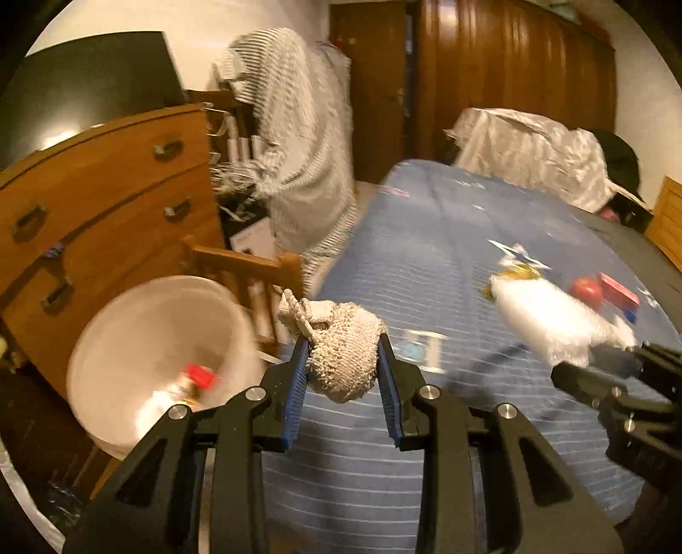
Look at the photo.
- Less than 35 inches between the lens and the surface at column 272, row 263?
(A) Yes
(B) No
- A
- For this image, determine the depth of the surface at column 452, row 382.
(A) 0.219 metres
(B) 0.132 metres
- A
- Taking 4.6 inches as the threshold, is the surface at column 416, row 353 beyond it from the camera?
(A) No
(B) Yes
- B
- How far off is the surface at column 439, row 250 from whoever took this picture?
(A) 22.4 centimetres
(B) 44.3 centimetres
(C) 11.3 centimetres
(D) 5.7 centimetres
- B
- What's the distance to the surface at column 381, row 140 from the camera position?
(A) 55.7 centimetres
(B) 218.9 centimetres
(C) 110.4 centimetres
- B
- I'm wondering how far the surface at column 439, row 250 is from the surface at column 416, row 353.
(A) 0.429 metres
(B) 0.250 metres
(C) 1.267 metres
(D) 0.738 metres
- B
